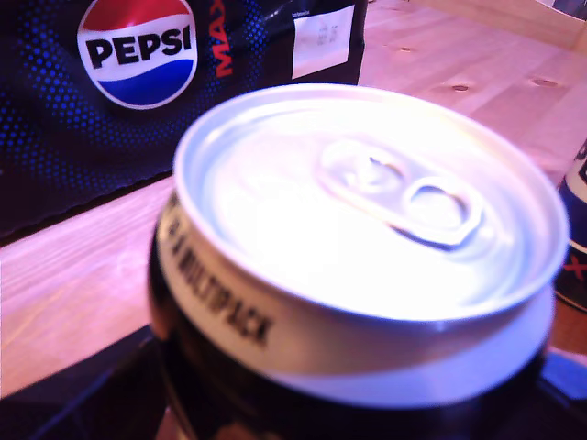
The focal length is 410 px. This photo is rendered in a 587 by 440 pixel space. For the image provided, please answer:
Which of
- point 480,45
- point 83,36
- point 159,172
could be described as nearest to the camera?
point 83,36

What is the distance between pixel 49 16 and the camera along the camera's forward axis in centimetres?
16.1

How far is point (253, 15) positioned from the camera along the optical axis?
231 millimetres

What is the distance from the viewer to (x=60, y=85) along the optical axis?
17.4 centimetres

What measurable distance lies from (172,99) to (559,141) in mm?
294

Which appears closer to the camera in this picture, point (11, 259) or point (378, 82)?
point (11, 259)

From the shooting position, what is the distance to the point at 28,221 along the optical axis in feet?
0.62

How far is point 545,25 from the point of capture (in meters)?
0.60

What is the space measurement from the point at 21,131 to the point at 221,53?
0.10m

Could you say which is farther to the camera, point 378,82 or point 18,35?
point 378,82

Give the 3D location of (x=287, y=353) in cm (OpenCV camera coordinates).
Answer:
(-0.2, 1.6, 5.3)

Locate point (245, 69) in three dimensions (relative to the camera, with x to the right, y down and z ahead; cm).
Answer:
(-3.2, -9.1, 24.3)

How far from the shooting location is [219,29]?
0.22m

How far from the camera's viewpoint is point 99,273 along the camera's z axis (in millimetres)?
184

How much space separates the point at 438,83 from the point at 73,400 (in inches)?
15.74

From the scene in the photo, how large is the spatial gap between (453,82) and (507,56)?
132 millimetres

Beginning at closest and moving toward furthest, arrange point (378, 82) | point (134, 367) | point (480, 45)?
point (134, 367)
point (378, 82)
point (480, 45)

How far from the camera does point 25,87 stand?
165 millimetres

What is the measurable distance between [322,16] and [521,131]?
0.19 meters

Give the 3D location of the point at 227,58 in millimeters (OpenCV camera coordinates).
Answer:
(-40, -92, 229)

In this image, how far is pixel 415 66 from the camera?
0.43 meters

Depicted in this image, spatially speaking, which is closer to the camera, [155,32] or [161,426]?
[161,426]

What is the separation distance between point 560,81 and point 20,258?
19.68 inches
